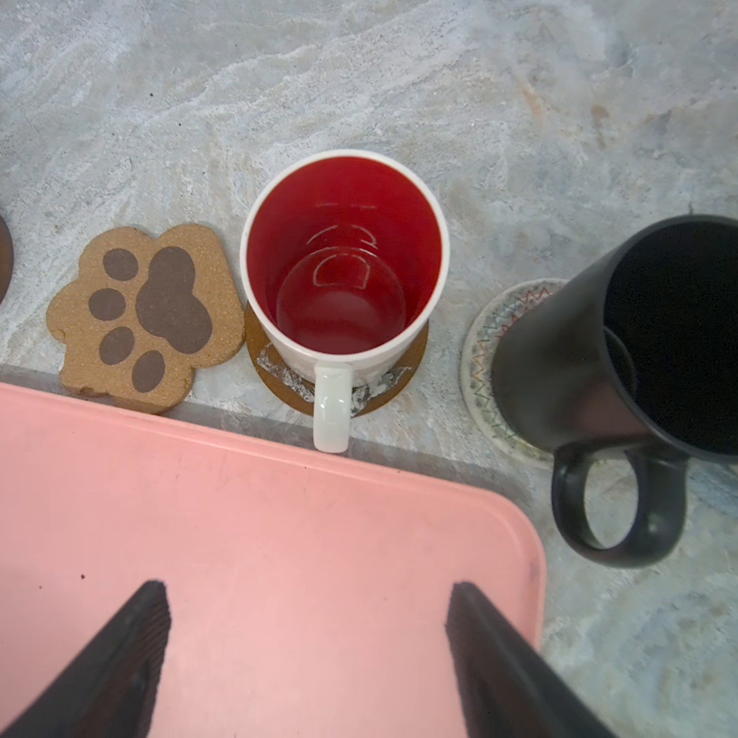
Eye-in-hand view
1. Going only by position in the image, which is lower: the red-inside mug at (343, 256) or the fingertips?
the fingertips
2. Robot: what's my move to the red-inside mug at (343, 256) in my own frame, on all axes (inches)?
0.6 inches to the right, then 1.4 inches up, then 6.9 inches forward
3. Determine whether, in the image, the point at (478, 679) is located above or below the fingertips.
below
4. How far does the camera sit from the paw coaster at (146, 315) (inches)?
10.7 inches
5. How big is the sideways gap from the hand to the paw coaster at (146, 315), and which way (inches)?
4.3 inches to the left
